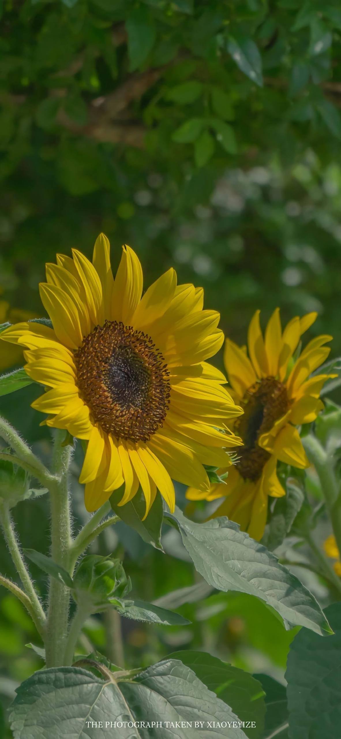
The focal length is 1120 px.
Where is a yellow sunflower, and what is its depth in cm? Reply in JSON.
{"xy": [268, 414], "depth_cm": 80.4}
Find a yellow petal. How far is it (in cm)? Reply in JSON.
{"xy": [104, 271], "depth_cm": 66.0}
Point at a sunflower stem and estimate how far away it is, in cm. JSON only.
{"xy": [58, 556], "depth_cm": 64.5}
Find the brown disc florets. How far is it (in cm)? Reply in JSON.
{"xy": [123, 381], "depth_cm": 68.9}
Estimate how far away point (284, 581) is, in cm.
65.7
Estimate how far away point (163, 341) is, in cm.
68.7
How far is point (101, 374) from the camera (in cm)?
66.3
